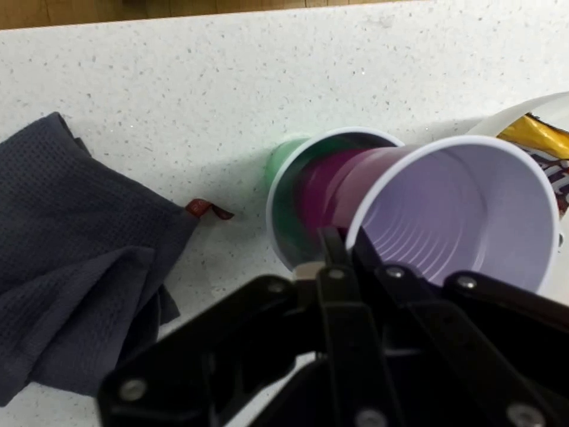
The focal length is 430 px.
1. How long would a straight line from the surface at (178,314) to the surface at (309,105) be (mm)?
198
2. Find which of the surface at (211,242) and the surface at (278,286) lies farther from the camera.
surface at (211,242)
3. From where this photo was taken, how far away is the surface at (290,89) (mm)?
331
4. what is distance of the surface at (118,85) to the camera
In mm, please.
305
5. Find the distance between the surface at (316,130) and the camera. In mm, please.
343
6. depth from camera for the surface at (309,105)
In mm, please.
337
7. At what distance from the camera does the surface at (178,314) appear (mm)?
355
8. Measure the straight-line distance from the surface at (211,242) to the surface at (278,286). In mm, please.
236
